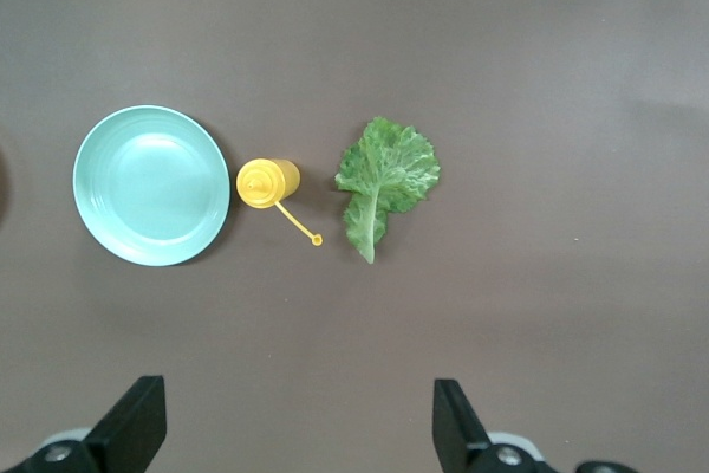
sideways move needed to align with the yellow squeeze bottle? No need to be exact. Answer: left by 5 cm
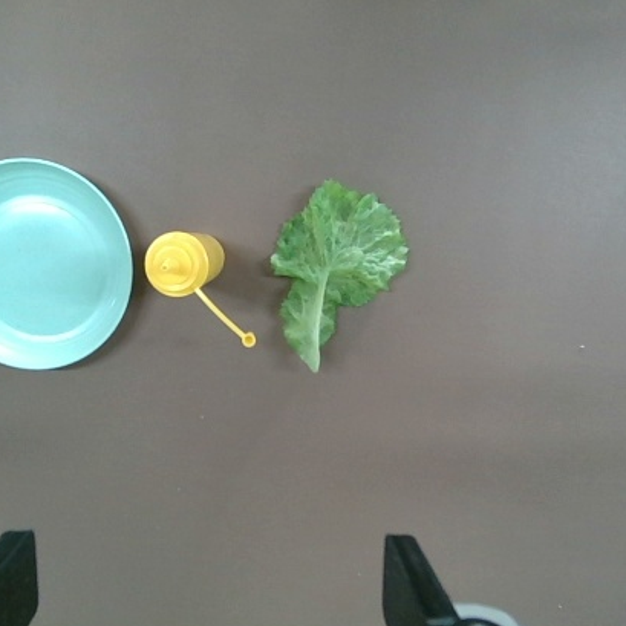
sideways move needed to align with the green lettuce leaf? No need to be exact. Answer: right by 9 cm
